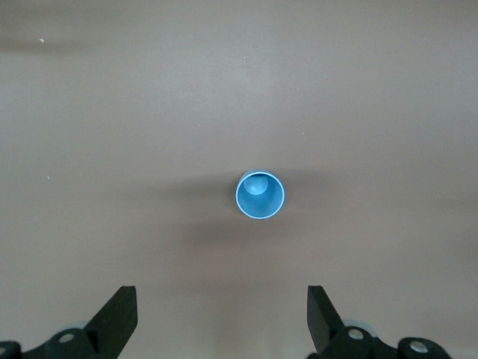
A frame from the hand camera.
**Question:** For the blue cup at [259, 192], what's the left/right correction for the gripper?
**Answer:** I'd say 4.5 centimeters to the right.

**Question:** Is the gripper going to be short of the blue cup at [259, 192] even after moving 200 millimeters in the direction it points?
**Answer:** Yes

